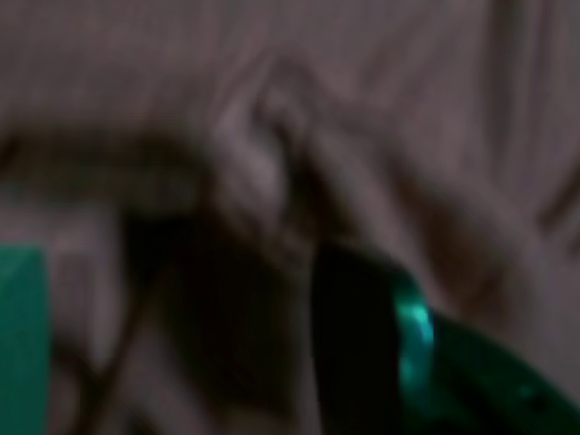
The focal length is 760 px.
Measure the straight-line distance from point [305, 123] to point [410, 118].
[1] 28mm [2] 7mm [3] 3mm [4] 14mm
[1]
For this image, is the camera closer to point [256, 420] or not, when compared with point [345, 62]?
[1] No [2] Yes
[2]
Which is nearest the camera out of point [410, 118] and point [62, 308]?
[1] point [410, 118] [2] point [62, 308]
[2]
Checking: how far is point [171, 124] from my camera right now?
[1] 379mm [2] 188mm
[2]
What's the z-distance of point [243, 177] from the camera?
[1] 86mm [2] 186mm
[2]
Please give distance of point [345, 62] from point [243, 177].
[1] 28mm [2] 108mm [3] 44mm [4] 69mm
[3]
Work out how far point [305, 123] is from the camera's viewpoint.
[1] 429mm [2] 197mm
[2]
